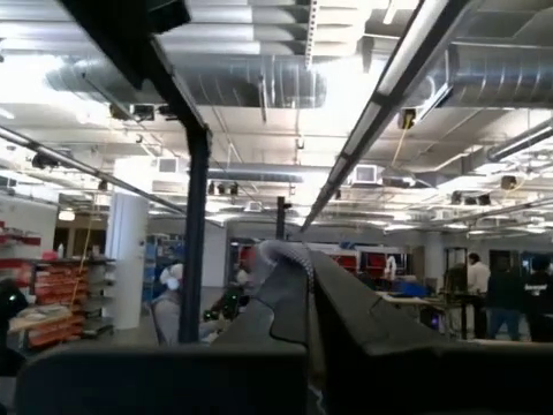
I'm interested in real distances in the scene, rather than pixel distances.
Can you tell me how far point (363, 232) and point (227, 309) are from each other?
9.689 feet

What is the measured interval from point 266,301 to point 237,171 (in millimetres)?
4427

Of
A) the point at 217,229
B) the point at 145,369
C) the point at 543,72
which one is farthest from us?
the point at 217,229

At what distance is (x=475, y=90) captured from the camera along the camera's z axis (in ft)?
7.524

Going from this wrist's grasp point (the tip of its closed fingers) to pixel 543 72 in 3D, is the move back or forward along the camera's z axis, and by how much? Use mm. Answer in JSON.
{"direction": "forward", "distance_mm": 2089}

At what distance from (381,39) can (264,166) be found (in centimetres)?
244.1

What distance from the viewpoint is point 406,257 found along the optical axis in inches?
192.71

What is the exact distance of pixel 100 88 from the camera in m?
2.500

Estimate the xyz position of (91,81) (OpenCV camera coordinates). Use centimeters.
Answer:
(-126.1, -85.9, 246.4)

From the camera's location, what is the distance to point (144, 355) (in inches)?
1.31

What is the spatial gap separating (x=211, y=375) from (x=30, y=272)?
194.58 inches

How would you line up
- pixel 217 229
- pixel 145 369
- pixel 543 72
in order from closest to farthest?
1. pixel 145 369
2. pixel 543 72
3. pixel 217 229

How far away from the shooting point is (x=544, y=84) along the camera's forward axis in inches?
88.34

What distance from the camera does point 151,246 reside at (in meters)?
5.070

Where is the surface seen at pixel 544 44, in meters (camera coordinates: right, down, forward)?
(1.600, -0.975, 2.258)

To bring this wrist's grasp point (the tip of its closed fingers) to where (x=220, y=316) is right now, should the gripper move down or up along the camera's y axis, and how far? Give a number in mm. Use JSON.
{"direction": "down", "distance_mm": 702}

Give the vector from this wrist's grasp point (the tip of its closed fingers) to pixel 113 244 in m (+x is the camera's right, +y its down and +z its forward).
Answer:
(-2.125, 0.468, 4.614)

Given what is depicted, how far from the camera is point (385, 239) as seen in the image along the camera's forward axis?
16.293 ft

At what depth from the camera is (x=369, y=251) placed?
4.885 meters

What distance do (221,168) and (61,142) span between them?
1.769m

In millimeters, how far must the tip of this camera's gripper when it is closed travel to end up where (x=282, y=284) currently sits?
31

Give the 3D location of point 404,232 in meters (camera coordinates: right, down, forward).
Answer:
(1.706, 0.330, 5.005)

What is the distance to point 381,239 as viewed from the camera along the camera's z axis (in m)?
4.964

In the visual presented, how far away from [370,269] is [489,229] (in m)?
1.618

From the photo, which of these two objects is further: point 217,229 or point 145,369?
point 217,229

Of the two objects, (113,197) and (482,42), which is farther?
(113,197)
